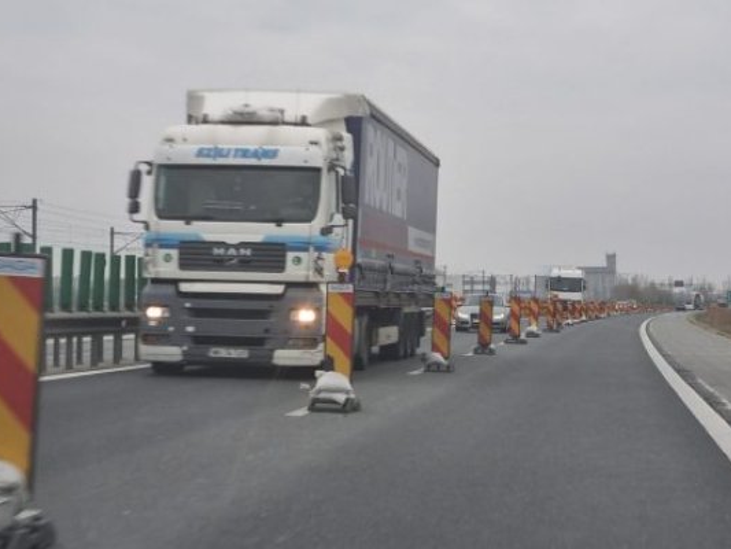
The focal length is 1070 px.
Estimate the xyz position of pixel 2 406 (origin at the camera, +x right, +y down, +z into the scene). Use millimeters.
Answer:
(-1702, 620, 5078)

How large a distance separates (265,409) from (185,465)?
11.7 feet

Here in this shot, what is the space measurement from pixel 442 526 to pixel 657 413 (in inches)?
260

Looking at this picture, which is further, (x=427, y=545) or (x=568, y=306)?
(x=568, y=306)

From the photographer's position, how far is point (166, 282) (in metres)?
14.6

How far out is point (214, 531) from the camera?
567 centimetres

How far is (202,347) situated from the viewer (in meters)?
14.5

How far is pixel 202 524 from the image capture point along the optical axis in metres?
5.82

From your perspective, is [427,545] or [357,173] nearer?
[427,545]

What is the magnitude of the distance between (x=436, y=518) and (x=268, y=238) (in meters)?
8.52

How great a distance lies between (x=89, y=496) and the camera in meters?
6.52

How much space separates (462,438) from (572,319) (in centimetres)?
5060

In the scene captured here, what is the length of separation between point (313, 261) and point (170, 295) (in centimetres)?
200

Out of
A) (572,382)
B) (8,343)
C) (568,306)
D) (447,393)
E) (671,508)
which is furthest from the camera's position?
(568,306)

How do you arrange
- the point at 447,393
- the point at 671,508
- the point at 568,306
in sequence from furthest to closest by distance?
the point at 568,306, the point at 447,393, the point at 671,508

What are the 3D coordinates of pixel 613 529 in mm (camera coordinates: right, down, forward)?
(1378, 1413, 5884)

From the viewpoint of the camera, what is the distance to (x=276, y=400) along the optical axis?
40.1ft

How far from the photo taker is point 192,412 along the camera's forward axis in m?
10.8

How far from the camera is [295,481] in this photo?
23.5ft

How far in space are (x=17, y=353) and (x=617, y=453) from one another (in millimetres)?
5285

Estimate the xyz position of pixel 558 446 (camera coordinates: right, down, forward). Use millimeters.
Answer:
(1636, 1456, 8982)

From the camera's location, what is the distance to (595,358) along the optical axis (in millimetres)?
23087

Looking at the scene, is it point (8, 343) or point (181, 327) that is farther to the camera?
point (181, 327)
